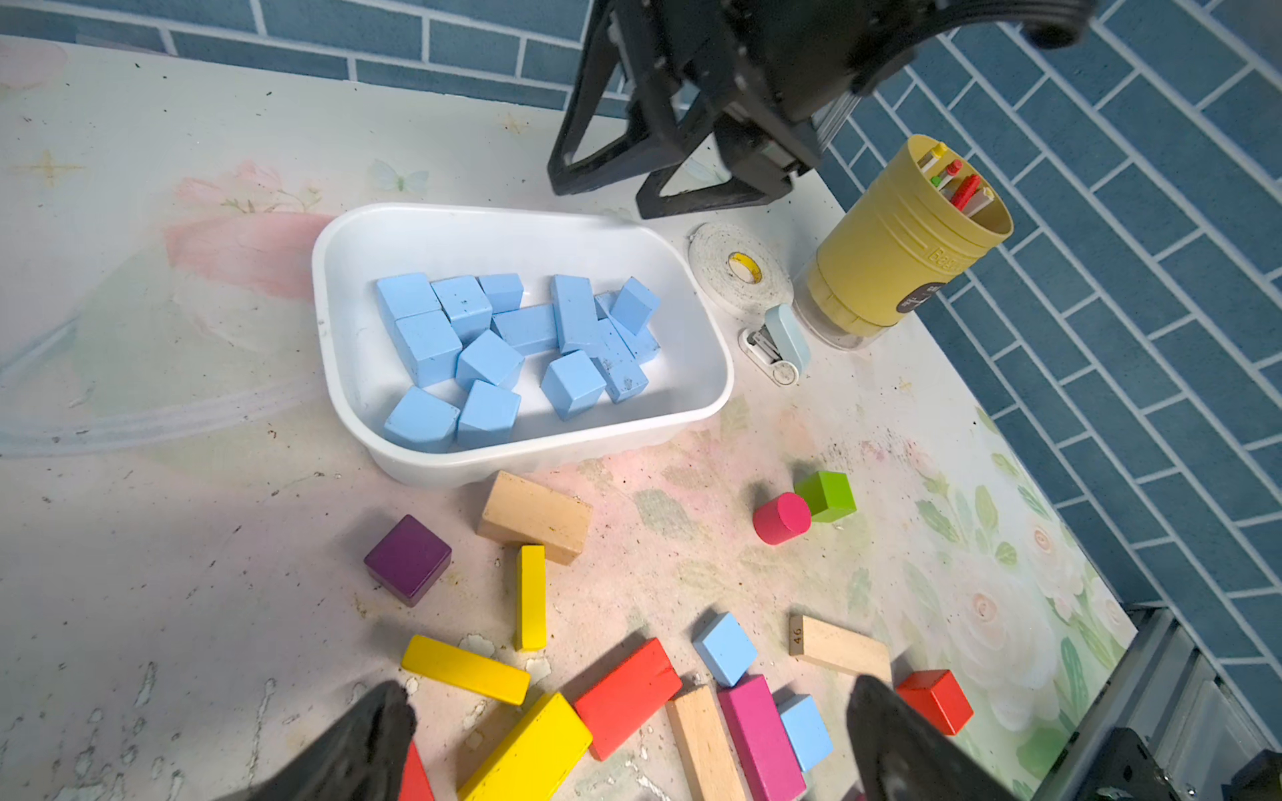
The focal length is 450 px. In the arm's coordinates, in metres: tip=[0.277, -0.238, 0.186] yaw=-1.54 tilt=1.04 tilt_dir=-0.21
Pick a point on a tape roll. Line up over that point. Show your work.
Tape roll: at (739, 268)
Spot straight below the gripper: (508, 698)
Offset right in the picture ≈ 0.194 m
Offset up in the picture ≈ 0.371 m
Picture right, in the arm's axes = (cos(yaw), sin(yaw)) = (cos(-1.54), sin(-1.54)) = (0.031, -1.000)
Picture up, in the arm's axes = (-sin(yaw), cos(yaw)) = (1.000, 0.031)
Move = offset right × picture right + offset up × picture up = 0.194 × (0.031, -1.000) + 0.371 × (1.000, 0.031) = (0.377, -0.182) m
New position = tip + move = (0.277, -0.238) + (0.377, -0.182) = (0.654, -0.420) m
Distance to move = √(0.377² + (-0.182)²) = 0.419 m
Lined up to begin with (within 0.02 m)? 0.419 ≥ 0.02, so no
